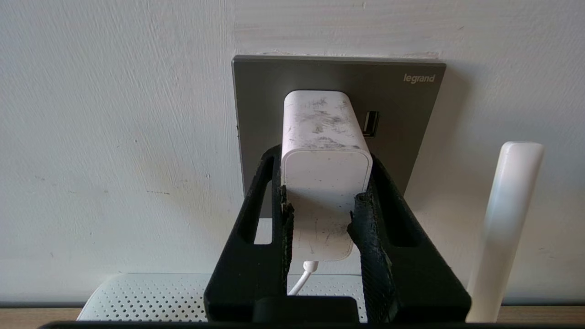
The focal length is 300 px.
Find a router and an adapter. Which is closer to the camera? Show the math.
Router: at (146, 294), depth ≈ 20.2 cm
Adapter: at (322, 137), depth ≈ 9.9 cm
Comparison: 9.9 < 20.2
Answer: adapter
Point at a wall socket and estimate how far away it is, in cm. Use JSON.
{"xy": [256, 91], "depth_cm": 12.8}
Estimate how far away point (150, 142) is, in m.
0.149
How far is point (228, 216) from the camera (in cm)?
18.0
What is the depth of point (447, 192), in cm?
17.7
